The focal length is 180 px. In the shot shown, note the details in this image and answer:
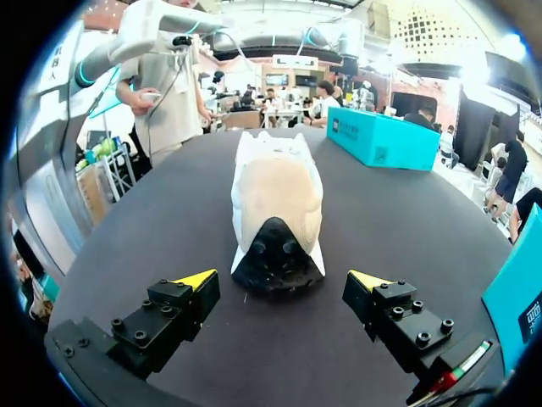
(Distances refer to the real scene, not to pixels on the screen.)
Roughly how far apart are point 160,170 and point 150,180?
63 mm

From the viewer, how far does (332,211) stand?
0.27 meters

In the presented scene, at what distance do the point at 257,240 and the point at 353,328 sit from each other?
11.4 cm

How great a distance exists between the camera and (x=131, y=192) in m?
0.33

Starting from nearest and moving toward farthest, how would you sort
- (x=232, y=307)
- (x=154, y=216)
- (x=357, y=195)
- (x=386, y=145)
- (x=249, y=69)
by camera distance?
(x=232, y=307)
(x=154, y=216)
(x=357, y=195)
(x=386, y=145)
(x=249, y=69)

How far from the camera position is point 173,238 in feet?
0.69

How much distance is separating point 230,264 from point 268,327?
3.20 inches

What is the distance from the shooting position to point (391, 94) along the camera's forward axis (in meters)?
4.20

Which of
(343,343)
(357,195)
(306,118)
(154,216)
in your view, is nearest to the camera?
(343,343)

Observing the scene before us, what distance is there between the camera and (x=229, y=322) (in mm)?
128

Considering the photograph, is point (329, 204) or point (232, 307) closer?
point (232, 307)

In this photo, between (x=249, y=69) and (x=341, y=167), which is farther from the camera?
(x=249, y=69)

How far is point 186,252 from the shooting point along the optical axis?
193 millimetres

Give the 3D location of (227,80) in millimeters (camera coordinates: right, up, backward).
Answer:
(-2093, 4783, -5199)

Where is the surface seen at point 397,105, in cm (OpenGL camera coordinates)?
(362.6, 326.7, -409.3)

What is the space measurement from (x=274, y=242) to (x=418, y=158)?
559mm

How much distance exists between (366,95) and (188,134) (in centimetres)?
490.7

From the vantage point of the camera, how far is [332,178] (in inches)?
14.32

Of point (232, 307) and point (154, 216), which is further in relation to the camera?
point (154, 216)

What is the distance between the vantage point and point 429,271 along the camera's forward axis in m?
0.16

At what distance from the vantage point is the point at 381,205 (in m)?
0.28

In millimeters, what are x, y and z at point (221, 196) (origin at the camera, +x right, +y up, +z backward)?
(-110, 22, -304)

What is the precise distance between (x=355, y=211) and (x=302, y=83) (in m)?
7.08
